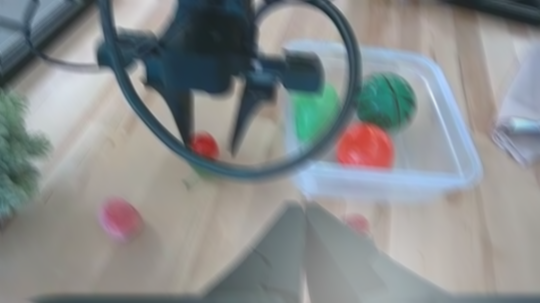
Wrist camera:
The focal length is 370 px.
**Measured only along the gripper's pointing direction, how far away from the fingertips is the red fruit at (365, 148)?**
8.7 in

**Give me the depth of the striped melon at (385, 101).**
13.6 in

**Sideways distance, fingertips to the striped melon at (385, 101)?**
Right 3.6 in

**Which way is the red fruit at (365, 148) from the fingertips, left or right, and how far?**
Right 2.8 in

